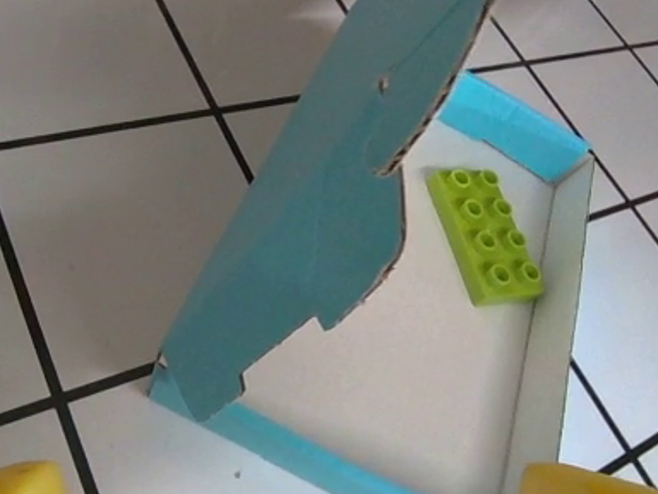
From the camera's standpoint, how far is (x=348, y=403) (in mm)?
245

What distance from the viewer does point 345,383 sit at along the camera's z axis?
0.818ft

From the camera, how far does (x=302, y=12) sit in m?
0.348

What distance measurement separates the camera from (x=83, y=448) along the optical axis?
0.203 m

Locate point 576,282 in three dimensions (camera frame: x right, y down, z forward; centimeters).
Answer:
(10.2, 1.5, 28.6)

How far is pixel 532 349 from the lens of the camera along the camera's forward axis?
286mm

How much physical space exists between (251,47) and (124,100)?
74 mm

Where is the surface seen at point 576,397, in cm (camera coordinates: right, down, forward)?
(10.2, 6.2, 28.6)

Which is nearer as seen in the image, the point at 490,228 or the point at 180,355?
the point at 180,355

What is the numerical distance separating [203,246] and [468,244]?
0.115m

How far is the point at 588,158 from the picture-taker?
33.4 cm

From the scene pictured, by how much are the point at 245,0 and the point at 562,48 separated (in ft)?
0.666

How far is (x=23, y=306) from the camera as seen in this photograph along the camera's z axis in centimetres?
21.8

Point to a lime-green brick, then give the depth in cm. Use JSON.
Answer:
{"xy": [487, 234], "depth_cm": 29.9}

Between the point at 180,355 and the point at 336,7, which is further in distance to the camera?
the point at 336,7

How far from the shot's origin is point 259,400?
0.765 feet

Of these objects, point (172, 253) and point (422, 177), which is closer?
point (172, 253)

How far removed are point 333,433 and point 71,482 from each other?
0.089 m
